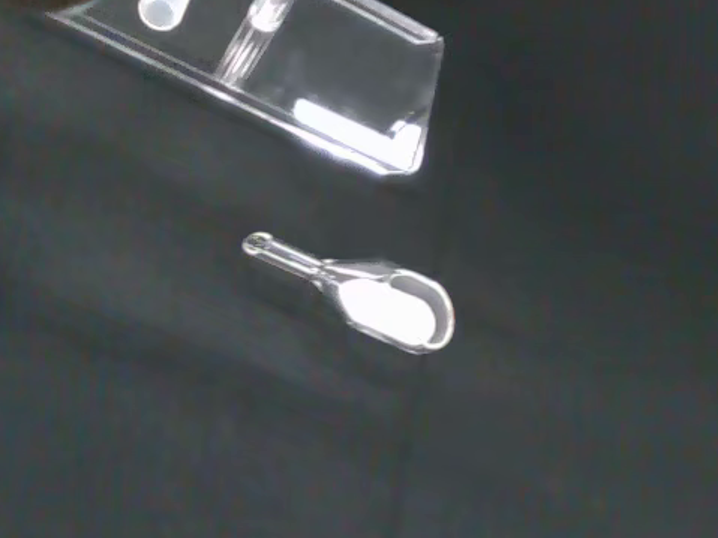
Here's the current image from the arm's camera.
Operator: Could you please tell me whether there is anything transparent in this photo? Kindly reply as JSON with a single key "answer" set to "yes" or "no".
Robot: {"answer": "yes"}
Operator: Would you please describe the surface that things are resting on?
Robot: A dark, plain surface
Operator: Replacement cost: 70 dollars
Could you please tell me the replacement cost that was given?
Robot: The replacement cost given is 70 dollars.
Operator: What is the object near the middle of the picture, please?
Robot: A clear scoop
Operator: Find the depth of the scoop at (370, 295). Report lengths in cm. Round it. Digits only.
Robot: 43
